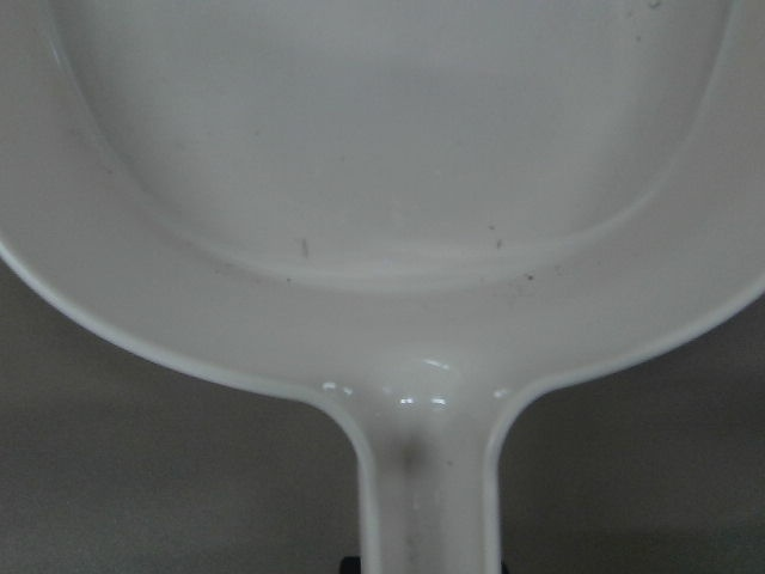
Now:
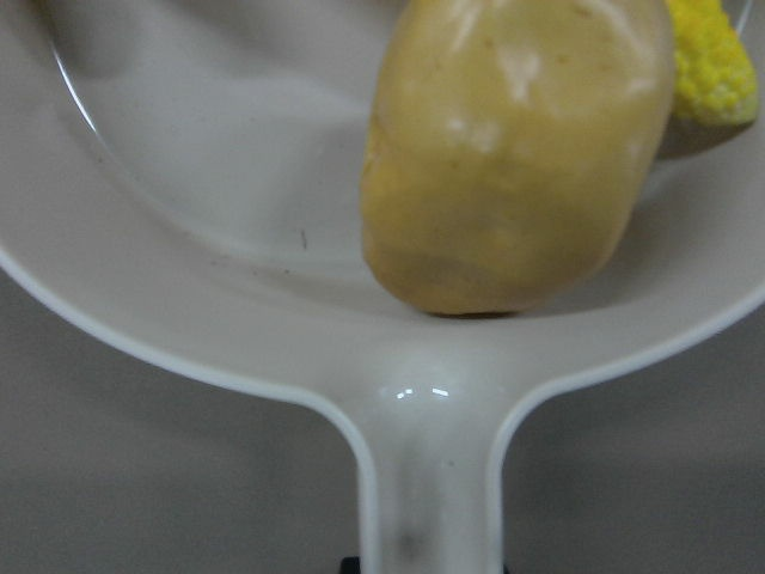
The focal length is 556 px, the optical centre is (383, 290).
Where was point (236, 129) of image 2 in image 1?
out of view
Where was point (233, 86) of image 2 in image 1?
out of view
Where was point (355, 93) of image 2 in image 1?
out of view
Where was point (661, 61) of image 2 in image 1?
out of view
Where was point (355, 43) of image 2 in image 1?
out of view
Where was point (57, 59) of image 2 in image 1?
out of view
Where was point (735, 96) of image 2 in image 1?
out of view
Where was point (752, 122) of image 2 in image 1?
out of view
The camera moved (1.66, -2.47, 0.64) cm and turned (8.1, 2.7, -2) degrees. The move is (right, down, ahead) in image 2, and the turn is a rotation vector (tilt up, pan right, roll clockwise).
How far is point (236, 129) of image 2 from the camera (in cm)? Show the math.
In image 1: out of view, so can't triangulate
Estimated depth ≈ 17.2 cm
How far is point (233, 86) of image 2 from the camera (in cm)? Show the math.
In image 1: out of view, so can't triangulate
Estimated depth ≈ 17.1 cm
